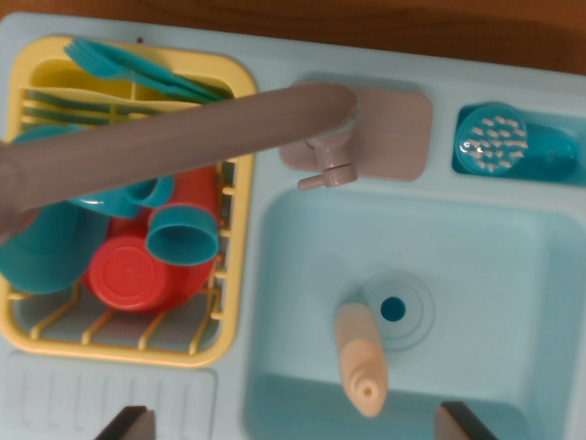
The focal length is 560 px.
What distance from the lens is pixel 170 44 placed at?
33.0cm

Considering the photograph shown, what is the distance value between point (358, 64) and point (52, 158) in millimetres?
219

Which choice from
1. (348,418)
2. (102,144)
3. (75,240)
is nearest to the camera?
(102,144)

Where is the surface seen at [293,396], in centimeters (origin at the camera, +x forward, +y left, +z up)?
(40.4, 0.2, -12.3)

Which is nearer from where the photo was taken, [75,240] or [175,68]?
[175,68]

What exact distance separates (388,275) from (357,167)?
0.377ft

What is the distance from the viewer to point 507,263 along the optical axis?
0.403 meters

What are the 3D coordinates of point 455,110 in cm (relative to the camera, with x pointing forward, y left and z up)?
(32.9, -9.3, 6.7)

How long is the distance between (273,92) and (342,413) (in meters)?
0.280

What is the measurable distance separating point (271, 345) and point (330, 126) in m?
0.244

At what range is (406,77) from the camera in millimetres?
327

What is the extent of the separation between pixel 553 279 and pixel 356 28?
0.740ft

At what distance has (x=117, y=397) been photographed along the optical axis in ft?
1.127

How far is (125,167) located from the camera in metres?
0.157

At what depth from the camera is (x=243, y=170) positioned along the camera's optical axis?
1.062ft

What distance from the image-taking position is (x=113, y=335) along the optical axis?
0.349 meters

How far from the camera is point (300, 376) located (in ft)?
1.340

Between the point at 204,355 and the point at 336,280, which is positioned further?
the point at 336,280

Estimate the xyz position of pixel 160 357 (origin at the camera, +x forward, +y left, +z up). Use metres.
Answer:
(0.335, 0.081, -0.078)

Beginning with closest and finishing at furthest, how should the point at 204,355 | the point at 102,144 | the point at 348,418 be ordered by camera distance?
1. the point at 102,144
2. the point at 204,355
3. the point at 348,418

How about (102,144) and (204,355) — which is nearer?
(102,144)

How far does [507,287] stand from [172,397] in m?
0.243

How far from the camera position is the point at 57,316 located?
14.28 inches
